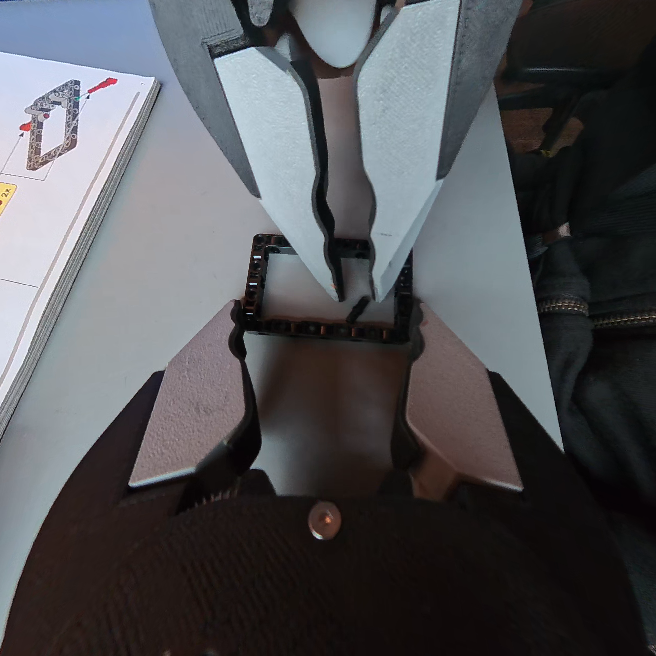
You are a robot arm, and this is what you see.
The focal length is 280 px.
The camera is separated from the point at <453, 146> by 8.3 cm.
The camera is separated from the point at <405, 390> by 8.2 cm.
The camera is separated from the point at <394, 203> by 9.8 cm.
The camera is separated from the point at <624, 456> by 13.4 cm.
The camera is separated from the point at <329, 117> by 18.0 cm.
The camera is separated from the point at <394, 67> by 7.3 cm.
